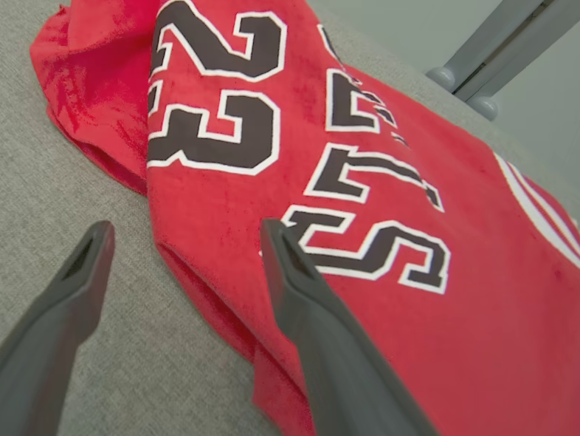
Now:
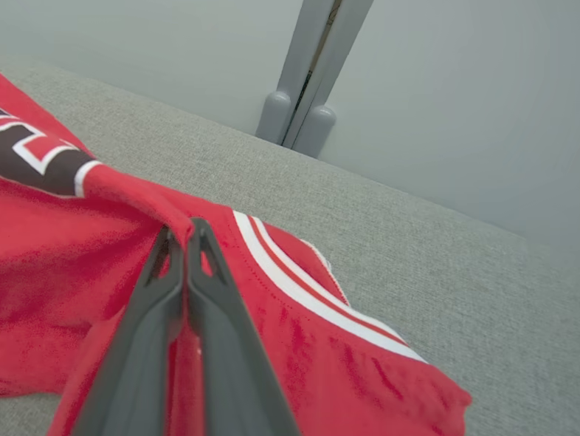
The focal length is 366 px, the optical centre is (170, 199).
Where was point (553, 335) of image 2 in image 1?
out of view
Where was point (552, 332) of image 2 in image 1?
out of view
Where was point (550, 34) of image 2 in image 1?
out of view
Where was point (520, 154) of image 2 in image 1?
out of view
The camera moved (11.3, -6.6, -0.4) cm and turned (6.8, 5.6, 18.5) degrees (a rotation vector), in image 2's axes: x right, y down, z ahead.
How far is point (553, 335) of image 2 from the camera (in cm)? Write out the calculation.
Same point in image 1: out of view, so can't triangulate
Depth ≈ 22.1 cm
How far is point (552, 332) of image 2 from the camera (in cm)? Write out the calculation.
Same point in image 1: out of view, so can't triangulate
Depth ≈ 22.2 cm
